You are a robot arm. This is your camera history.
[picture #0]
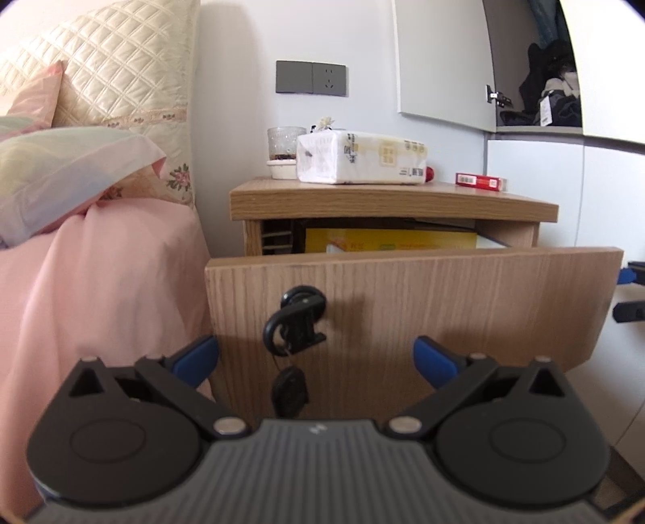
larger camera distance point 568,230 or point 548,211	Point 568,230
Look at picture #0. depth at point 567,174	51.2 cm
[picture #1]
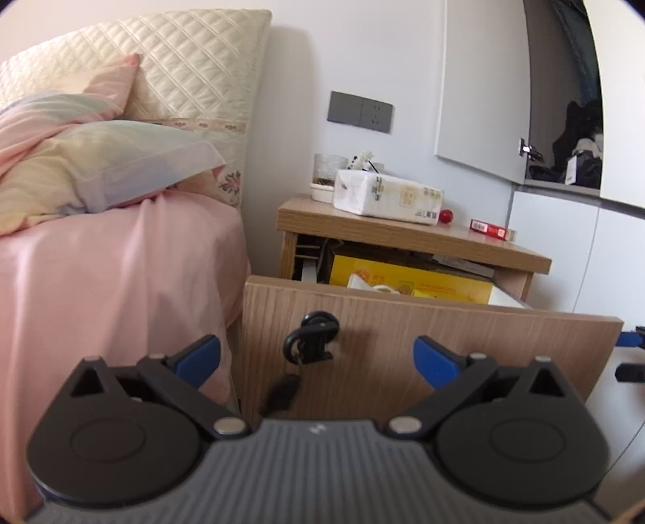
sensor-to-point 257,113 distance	68.2 cm
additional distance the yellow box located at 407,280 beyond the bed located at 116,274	24.6 cm
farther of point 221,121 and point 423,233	Point 221,121
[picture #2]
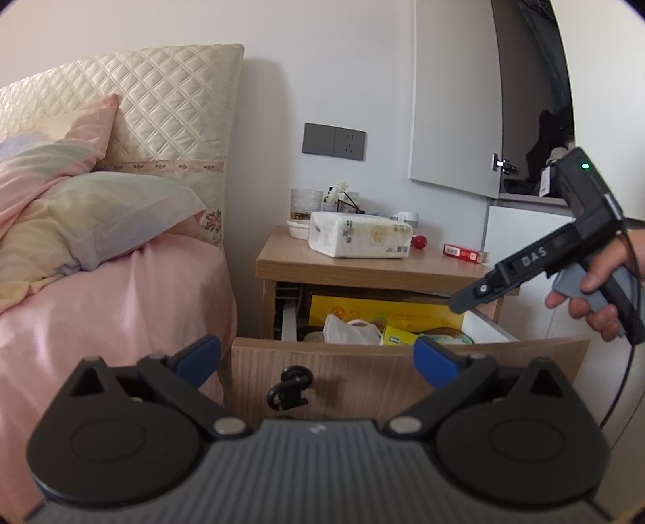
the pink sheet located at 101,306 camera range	20.7 cm
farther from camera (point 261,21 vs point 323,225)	Point 261,21
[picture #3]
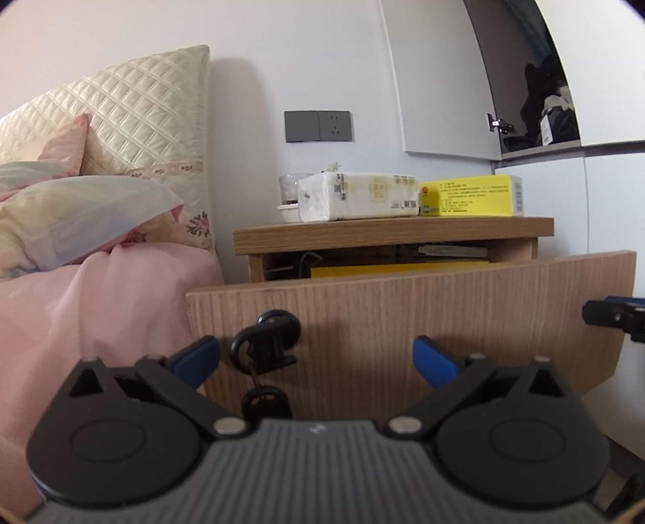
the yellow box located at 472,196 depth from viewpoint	35.5 cm
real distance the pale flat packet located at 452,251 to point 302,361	31.1 cm
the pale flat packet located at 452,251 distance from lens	38.7 cm
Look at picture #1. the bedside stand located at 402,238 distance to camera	33.5 cm
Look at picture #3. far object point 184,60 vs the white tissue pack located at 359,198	Point 184,60
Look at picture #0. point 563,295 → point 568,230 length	56.9 cm
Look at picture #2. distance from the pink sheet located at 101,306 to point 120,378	18.4 cm
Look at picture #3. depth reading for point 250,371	13.4 cm
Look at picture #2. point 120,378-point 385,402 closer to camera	Point 120,378
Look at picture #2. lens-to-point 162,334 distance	23.8 cm
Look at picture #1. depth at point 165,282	20.6 cm
